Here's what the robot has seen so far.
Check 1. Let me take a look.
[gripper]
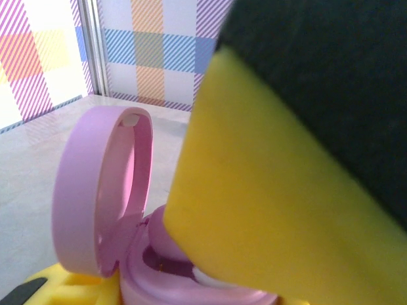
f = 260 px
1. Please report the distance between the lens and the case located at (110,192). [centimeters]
7.2
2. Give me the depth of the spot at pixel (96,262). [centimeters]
4.9
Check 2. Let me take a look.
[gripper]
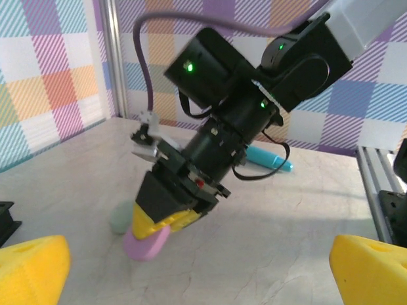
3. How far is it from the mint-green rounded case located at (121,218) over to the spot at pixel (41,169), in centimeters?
29.2
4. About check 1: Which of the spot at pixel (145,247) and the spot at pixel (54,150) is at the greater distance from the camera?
spot at pixel (54,150)
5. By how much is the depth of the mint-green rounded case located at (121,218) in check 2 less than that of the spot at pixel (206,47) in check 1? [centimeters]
24.7
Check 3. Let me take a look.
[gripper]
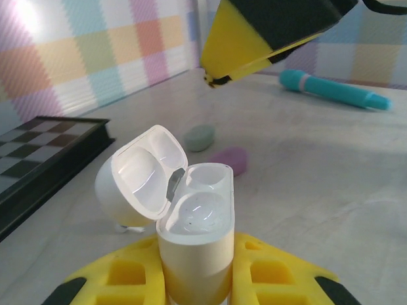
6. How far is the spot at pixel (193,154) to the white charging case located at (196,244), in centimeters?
35.2
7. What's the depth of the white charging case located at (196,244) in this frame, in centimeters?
6.0
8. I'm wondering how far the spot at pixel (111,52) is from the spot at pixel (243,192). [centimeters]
53.4
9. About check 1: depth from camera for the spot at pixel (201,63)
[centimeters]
65.3
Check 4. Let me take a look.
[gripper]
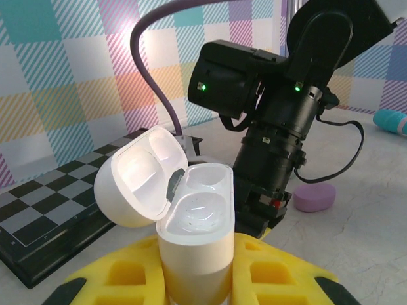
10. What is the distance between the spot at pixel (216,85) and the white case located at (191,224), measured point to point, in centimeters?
19.7
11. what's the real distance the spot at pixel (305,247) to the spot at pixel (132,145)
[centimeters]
29.5
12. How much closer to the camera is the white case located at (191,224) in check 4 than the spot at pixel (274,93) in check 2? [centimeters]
17.3
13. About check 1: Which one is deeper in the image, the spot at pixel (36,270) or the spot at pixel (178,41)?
spot at pixel (178,41)
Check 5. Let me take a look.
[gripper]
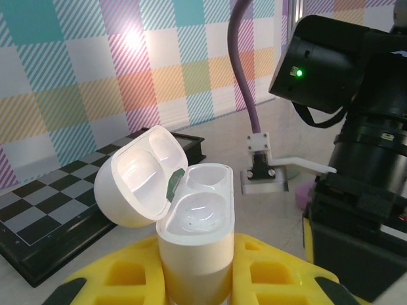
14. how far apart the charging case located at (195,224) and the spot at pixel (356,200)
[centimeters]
16.1
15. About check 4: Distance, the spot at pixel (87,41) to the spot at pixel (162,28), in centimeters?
18.3
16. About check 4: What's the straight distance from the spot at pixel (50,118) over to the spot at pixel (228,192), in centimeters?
57.7
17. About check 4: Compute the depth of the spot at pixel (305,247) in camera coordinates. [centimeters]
30.7
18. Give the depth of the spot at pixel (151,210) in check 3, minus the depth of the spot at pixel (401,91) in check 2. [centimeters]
-53.0
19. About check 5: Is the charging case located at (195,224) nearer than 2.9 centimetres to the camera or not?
No
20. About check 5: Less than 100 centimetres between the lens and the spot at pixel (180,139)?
Yes
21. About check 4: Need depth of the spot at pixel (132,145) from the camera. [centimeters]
7.6
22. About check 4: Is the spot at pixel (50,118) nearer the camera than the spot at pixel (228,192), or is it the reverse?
spot at pixel (228,192)
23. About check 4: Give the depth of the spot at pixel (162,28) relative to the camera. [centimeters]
62.5
